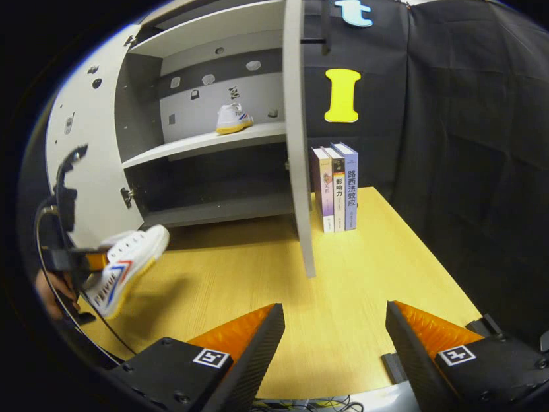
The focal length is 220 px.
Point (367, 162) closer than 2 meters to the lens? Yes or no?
Yes
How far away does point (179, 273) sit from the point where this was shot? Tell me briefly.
Close to 0.524 meters.
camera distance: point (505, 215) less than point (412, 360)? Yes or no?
No
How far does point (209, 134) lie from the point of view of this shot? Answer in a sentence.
Point (209, 134) sits about 0.581 meters away.
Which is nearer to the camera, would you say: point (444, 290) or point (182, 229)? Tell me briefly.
Going with point (444, 290).
